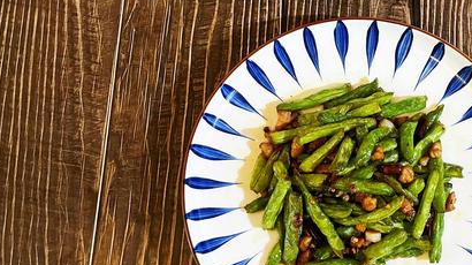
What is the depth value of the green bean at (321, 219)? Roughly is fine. I'd say 24 inches.
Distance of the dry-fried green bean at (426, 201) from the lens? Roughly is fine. 24 inches.
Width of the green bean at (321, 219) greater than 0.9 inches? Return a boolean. false
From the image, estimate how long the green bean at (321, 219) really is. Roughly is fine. About 2 inches, I think.
